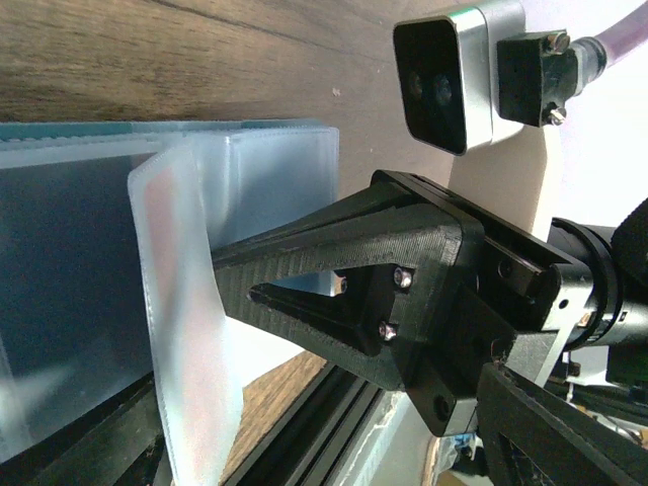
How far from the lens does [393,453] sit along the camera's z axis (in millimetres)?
428

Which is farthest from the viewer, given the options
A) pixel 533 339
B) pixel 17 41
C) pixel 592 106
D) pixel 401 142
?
pixel 592 106

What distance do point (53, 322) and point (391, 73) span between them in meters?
0.251

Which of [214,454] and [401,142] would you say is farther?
[401,142]

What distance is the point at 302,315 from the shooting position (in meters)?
0.134

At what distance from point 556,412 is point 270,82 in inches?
5.67

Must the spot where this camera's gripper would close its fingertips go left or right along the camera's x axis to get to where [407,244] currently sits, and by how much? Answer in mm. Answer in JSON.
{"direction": "right", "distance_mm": 23}

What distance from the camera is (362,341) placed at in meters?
0.140

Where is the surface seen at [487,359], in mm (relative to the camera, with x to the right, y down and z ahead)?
(48, 34, 118)

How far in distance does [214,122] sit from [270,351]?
90 mm

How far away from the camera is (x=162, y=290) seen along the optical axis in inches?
3.65

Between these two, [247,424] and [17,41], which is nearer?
[17,41]

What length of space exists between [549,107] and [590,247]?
7.0 cm

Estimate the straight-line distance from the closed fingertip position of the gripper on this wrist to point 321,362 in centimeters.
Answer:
14.9

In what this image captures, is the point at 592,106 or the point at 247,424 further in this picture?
the point at 592,106

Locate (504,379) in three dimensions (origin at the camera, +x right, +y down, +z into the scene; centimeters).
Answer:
(3.7, 2.8, 8.3)

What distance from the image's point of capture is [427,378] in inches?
5.16

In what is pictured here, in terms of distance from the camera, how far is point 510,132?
0.399ft

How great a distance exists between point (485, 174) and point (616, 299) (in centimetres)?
7.1

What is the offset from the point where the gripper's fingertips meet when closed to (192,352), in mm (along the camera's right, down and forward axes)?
(-37, -6, 12)

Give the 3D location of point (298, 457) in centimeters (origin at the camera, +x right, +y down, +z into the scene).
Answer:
(-1.7, 12.2, 22.7)

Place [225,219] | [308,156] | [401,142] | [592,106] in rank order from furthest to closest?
[592,106], [401,142], [308,156], [225,219]

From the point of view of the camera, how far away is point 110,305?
0.345 ft

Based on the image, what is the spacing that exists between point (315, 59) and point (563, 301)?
146 mm

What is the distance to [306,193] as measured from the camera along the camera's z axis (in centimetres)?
17.1

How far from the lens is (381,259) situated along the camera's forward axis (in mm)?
120

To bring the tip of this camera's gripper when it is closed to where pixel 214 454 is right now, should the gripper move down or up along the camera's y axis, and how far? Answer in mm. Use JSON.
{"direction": "down", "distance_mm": 27}
